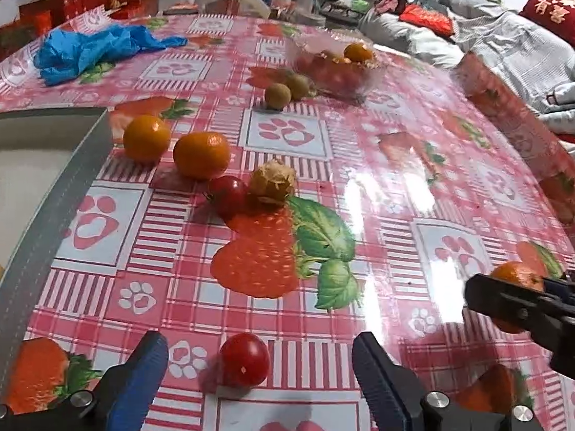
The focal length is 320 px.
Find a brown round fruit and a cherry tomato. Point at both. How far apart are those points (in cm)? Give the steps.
Brown round fruit: at (276, 95), depth ≈ 26.5 cm
Cherry tomato: at (245, 356), depth ≈ 12.4 cm
Offset across the image ≈ 18.8 cm
Depth offset = 26.5 - 12.4 = 14.1 cm
Total distance = sqrt(offset across the image^2 + depth offset^2) = sqrt(18.8^2 + 14.1^2) = 23.5 cm
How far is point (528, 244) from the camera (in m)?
0.223
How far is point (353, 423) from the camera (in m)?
0.126
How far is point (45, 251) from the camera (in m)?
0.144
